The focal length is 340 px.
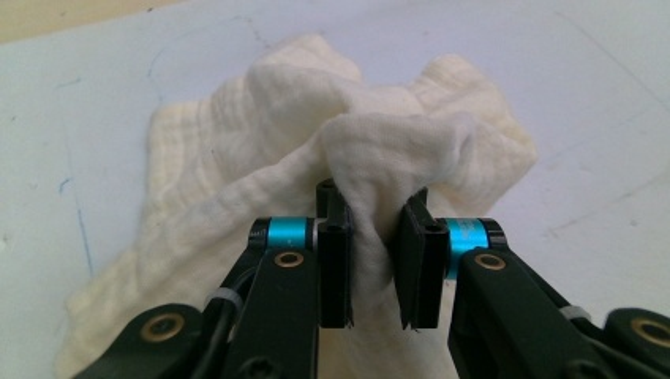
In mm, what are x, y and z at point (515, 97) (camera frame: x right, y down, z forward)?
(114, -58, 215)

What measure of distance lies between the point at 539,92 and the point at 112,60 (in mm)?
270

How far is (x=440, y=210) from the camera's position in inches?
4.63

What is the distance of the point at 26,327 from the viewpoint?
145 mm

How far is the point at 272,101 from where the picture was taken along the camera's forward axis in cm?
15.0

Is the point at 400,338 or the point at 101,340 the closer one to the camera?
the point at 400,338

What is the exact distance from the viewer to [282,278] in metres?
0.065

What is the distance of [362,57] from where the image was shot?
0.224 m

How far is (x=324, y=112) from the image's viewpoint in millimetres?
126

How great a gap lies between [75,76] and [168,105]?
0.214 ft

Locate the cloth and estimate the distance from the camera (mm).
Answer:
(348, 135), 93 mm

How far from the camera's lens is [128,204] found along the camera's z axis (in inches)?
6.76

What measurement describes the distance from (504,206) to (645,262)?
0.073 metres

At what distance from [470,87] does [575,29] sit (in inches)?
6.42

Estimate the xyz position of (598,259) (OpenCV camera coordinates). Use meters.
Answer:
(0.132, 0.035, 0.171)

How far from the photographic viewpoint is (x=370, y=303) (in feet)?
0.309

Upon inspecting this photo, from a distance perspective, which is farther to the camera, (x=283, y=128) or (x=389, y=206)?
(x=283, y=128)

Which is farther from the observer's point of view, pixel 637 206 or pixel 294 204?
pixel 637 206
